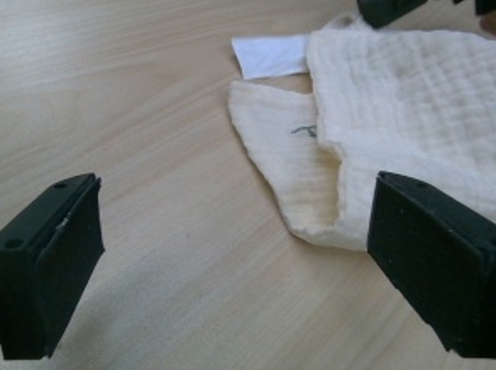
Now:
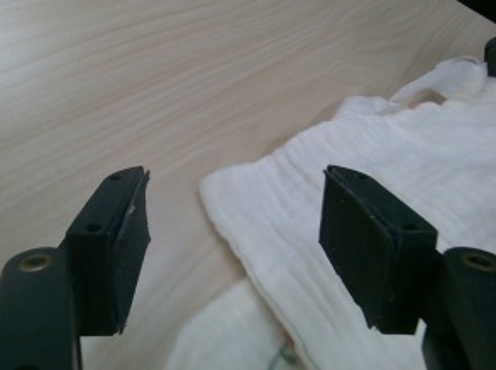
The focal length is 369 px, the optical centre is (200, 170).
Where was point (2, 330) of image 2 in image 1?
on the gripper
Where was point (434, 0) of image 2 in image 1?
out of view
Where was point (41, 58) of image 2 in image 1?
out of view
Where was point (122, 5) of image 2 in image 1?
out of view
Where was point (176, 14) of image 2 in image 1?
out of view
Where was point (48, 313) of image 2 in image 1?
on the gripper
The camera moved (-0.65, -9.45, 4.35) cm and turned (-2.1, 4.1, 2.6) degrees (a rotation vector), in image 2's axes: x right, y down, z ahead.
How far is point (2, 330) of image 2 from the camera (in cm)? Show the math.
In image 1: it moves with the camera, so can't triangulate
Depth by eye ≈ 5.2 cm
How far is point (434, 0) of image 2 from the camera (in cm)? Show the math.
In image 1: out of view, so can't triangulate
Depth by eye ≈ 43.4 cm
